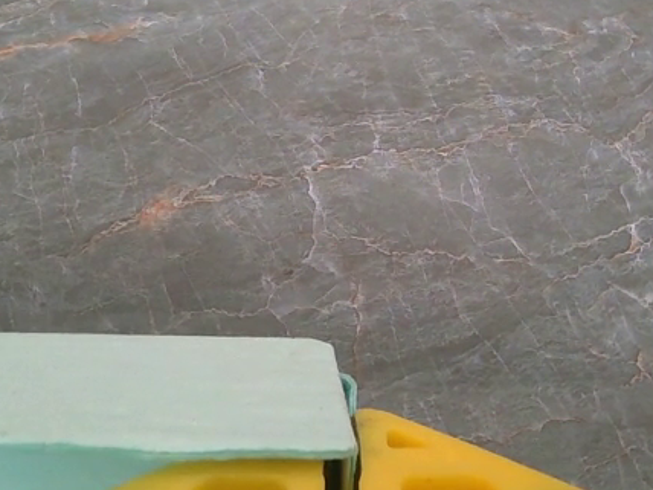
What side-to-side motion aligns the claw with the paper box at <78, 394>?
left: 4.2 centimeters
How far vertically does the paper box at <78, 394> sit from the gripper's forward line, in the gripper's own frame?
up: 0.5 centimeters
